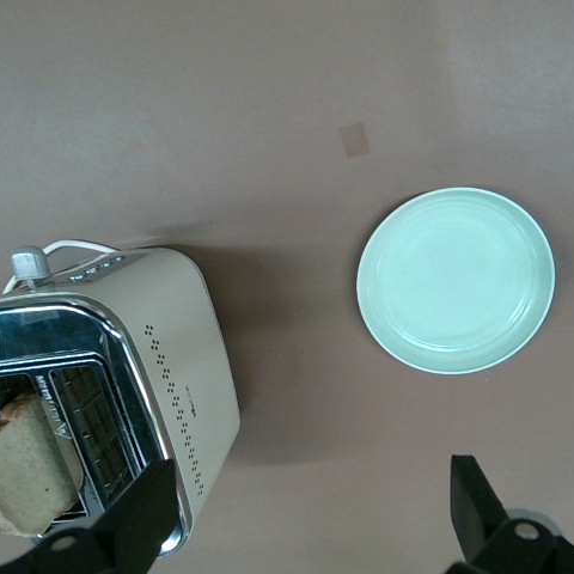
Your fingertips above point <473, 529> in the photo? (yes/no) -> yes
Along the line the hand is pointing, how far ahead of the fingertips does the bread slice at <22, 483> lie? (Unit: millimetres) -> about 178 millimetres
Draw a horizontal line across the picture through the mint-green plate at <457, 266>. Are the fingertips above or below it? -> below
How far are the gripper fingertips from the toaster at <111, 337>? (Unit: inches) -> about 9.2 inches
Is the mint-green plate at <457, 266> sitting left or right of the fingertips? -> right
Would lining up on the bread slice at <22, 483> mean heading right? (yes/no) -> no
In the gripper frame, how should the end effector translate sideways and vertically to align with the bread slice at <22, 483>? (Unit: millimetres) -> 238 millimetres to the left, 100 millimetres down
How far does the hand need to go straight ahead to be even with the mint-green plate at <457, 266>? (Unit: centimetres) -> about 32.5 centimetres
